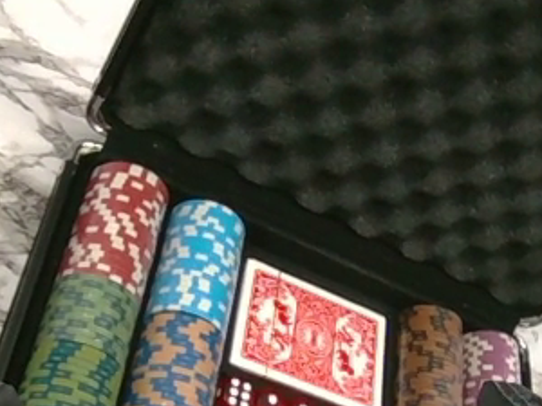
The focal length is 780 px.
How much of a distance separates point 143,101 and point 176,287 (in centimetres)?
9.7

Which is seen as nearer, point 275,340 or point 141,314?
point 141,314

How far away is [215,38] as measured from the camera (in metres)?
0.376

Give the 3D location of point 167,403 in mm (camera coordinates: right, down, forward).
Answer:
(-44, 84, 322)

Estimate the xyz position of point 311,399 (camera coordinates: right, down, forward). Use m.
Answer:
(0.021, 0.100, 0.389)

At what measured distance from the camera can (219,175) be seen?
0.415 meters

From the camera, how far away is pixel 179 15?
36.9cm

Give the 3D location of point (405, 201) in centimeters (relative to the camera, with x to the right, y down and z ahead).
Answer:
(7.4, 0.0, 43.4)

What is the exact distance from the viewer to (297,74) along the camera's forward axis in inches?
15.25

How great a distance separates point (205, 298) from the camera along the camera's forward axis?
0.362 meters

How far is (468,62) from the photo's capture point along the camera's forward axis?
38.1cm

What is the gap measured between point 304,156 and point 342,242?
57mm

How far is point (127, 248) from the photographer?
0.356 metres

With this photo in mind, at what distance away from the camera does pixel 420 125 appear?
403mm

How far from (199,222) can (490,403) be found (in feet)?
0.866

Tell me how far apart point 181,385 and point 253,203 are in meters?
0.121

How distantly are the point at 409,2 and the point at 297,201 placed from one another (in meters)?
0.123

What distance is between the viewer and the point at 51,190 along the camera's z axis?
38.0 cm

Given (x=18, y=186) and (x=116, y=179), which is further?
(x=18, y=186)

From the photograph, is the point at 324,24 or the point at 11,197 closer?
the point at 324,24

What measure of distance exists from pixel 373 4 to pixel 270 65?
0.056m
